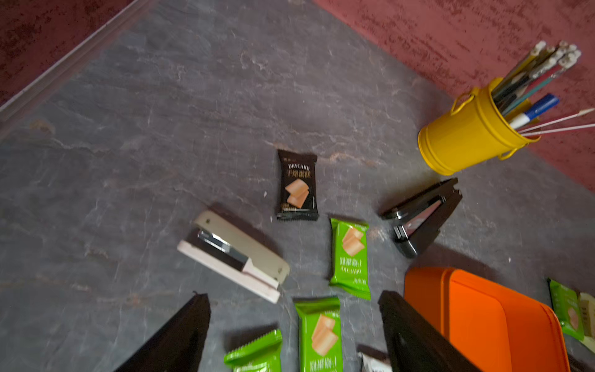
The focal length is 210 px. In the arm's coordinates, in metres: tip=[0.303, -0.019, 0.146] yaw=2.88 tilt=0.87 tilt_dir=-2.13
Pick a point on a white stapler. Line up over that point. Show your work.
White stapler: pixel (234, 254)
Spot straight below the gripper: (257, 284)
Gap right in the image ≈ -0.022 m
Gap up in the image ≈ 0.025 m
Image right, in the arm's axes = (cos(yaw), sin(yaw)) = (cos(2.88), sin(2.88)) = (-0.966, 0.259)
Image up, in the arm's axes = (-sin(yaw), cos(yaw)) = (-0.259, -0.966)
Move = gap right * image right + gap up * image up = -0.022 * (-0.966, 0.259) + 0.025 * (-0.259, -0.966) = (0.015, -0.030) m
New position = tip + move = (0.303, -0.019) + (0.015, -0.030) = (0.318, -0.049) m
Distance to move = sqrt(0.015^2 + (-0.030)^2) = 0.034 m
Lined up before the move (within 0.02 m)? 0.034 >= 0.02, so no
